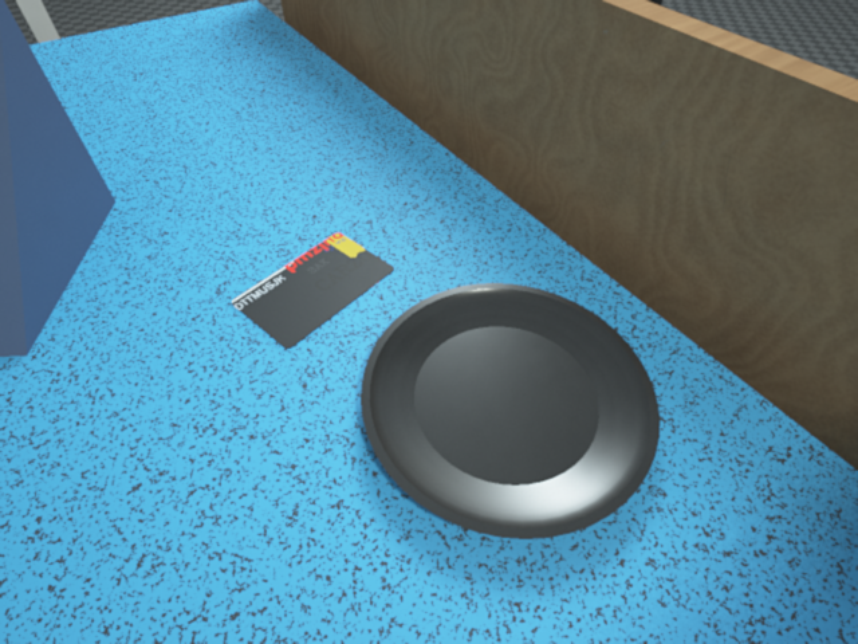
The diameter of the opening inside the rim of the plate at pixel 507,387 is 14 cm.
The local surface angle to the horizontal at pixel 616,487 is 27 degrees.
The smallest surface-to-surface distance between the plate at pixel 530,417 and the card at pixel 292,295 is 4 cm.
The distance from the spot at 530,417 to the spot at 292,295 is 15 cm.
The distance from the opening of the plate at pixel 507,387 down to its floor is 1 cm.
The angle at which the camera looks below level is 50 degrees.
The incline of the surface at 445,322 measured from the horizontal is 20 degrees.
